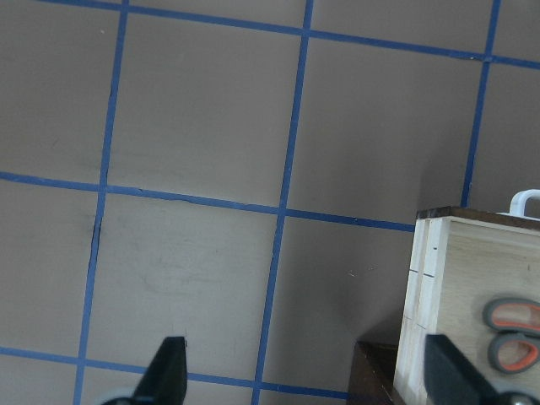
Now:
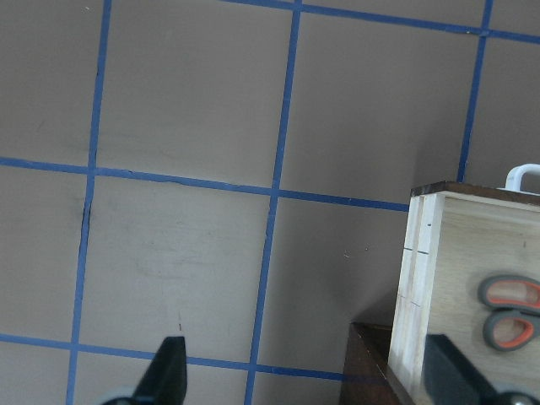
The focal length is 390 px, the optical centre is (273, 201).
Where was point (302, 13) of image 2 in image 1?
[310, 39]
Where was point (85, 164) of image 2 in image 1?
[97, 182]
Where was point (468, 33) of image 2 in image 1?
[472, 59]
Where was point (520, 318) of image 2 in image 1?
[524, 341]
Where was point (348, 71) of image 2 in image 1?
[355, 94]
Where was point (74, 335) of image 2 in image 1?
[81, 350]
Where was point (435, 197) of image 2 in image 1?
[441, 221]
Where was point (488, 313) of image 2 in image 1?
[492, 335]
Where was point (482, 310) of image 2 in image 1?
[487, 333]
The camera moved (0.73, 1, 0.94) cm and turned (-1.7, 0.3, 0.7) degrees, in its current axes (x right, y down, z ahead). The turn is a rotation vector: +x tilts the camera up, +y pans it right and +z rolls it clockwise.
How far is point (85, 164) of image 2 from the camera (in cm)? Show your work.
Match in image 1: (97, 182)
Lens distortion: small
With the camera's turn undone = (97, 182) rotated by (1.7, -0.3, -0.7) degrees = (94, 172)
Disparity in x = 94 - 85 = 9 px, too small to triangulate
Depth ≈ 50.9 cm
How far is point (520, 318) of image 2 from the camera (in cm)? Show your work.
Match in image 1: (524, 341)
Lens distortion: small
With the camera's turn undone = (524, 341) rotated by (1.7, -0.3, -0.7) degrees = (520, 325)
Disparity in y = 325 - 318 = 7 px, too small to triangulate
Depth ≈ 39.5 cm
